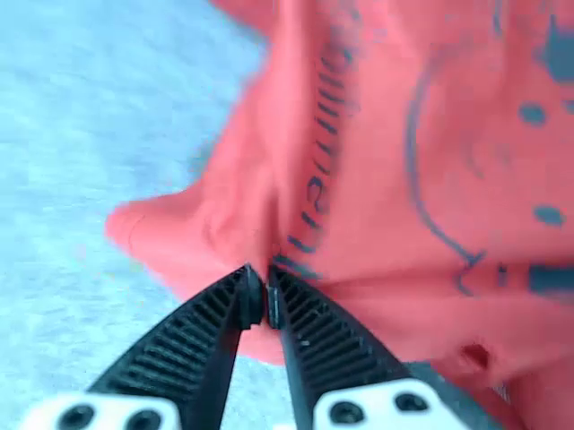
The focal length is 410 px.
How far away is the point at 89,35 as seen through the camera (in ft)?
0.697

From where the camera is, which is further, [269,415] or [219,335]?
[269,415]

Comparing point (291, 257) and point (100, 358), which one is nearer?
point (291, 257)

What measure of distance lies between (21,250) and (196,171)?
119 mm

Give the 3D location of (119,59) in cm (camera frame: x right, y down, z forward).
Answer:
(-8.1, -7.8, 21.4)

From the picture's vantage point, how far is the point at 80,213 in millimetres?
234

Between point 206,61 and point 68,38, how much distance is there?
74mm

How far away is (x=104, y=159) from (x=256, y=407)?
0.540 feet

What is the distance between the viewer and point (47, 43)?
0.217m

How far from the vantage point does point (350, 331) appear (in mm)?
97

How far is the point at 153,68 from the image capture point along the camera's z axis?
8.41 inches

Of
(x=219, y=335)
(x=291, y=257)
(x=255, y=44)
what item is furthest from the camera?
(x=255, y=44)

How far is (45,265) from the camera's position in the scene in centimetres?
24.3

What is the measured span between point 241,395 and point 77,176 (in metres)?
0.156

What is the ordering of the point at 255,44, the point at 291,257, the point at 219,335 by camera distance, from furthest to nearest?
the point at 255,44 > the point at 291,257 > the point at 219,335

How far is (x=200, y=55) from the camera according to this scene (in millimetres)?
210

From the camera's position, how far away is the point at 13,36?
0.714 ft

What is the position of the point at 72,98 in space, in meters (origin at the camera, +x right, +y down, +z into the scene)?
(-0.110, -0.060, 0.222)

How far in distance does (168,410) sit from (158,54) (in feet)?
0.611

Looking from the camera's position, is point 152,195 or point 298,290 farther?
point 152,195

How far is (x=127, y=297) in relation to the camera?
0.240m

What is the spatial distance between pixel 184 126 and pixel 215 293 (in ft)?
0.416

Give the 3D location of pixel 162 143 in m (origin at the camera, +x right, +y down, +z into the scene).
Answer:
(-0.061, -0.036, 0.221)
